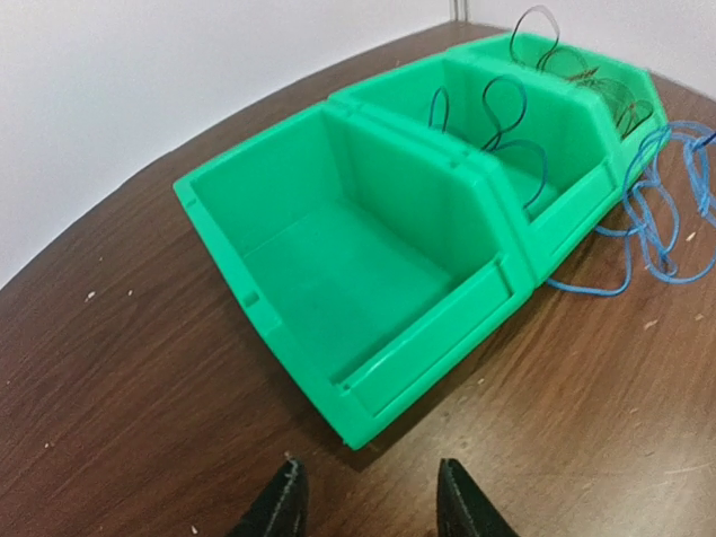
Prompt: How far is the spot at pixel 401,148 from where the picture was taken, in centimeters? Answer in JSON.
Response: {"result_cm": 19.3}

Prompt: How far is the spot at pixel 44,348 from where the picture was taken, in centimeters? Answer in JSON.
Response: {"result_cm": 25.8}

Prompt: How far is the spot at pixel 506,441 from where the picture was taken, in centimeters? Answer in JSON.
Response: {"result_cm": 16.0}

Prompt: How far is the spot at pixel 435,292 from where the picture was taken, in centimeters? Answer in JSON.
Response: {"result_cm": 22.2}

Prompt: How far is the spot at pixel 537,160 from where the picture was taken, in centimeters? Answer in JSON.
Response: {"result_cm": 26.1}

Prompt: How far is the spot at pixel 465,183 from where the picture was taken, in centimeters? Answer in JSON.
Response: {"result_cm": 16.7}

